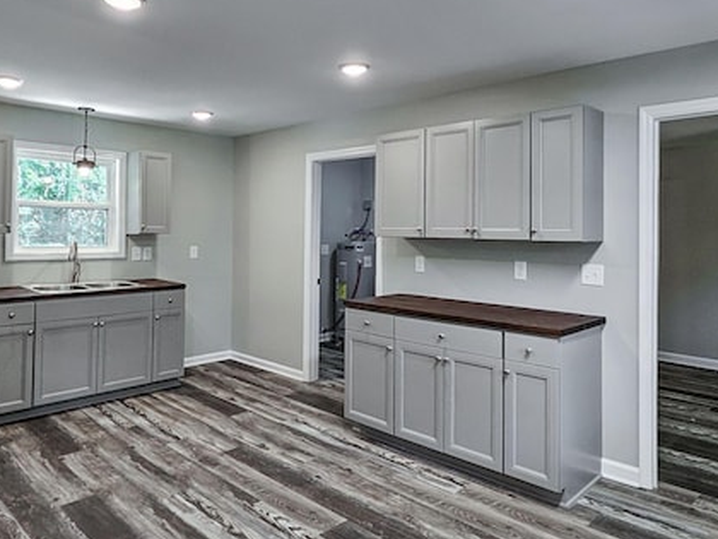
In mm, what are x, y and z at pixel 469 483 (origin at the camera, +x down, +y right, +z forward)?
(1188, 616, 3310)

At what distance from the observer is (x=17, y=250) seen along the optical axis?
15.1ft

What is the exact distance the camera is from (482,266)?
3.92 m

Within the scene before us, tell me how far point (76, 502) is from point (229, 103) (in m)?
2.87

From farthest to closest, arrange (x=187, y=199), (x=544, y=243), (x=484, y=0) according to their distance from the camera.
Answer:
(x=187, y=199) > (x=544, y=243) > (x=484, y=0)

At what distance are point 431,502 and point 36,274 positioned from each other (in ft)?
12.1

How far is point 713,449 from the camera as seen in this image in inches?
152

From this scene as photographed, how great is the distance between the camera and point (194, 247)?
5723 millimetres

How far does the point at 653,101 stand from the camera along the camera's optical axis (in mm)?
3102

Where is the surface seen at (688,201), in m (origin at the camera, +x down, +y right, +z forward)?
(-0.75, 3.54, 6.14)

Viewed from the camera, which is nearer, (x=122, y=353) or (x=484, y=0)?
(x=484, y=0)

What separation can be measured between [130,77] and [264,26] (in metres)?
1.41

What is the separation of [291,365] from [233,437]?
162cm

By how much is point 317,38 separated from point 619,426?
9.03 ft

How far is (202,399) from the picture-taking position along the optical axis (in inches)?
184

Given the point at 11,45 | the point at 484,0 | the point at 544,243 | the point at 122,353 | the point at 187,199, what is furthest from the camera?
the point at 187,199

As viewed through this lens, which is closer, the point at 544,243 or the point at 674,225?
the point at 544,243

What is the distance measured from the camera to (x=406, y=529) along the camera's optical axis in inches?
109

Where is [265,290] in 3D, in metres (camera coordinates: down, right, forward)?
(0.19, -0.94, 5.69)

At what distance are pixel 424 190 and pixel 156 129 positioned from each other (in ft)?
9.72

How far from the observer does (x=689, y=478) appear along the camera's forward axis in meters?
3.41

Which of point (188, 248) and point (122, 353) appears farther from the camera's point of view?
point (188, 248)

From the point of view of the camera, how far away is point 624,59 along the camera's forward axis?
318 cm
